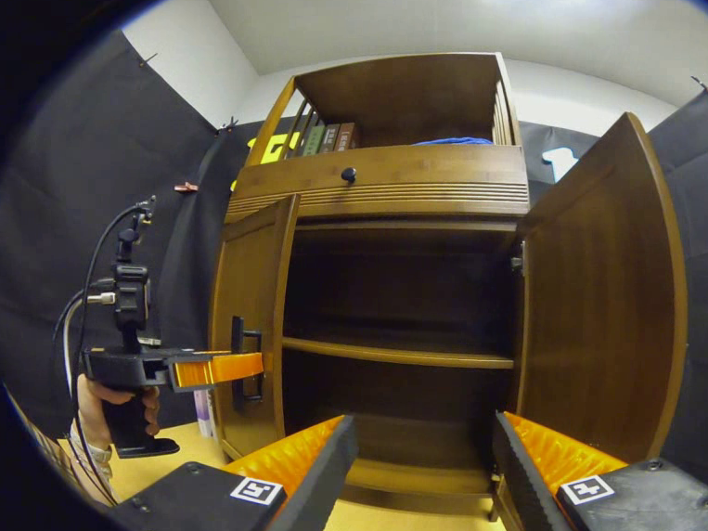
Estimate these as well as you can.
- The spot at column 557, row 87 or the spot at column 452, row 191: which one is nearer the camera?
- the spot at column 452, row 191
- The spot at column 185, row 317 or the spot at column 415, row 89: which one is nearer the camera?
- the spot at column 415, row 89
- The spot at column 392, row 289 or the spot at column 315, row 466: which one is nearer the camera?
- the spot at column 315, row 466
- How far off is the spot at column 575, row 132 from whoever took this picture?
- around 36.9 inches
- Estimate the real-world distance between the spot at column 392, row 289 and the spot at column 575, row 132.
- around 45.7 inches
